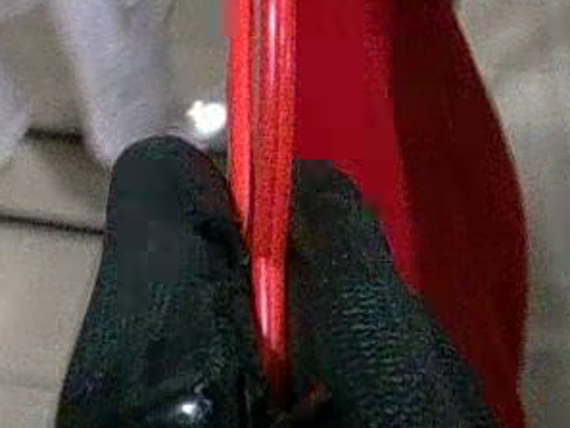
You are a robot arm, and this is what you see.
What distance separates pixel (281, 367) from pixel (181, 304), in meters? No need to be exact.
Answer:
0.01
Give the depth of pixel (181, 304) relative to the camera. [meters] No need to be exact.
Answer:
0.06
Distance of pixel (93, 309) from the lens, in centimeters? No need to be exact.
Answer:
7
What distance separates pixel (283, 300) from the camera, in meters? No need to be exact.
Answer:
0.07
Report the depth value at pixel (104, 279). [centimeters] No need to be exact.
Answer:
7
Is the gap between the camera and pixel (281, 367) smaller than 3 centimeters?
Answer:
no
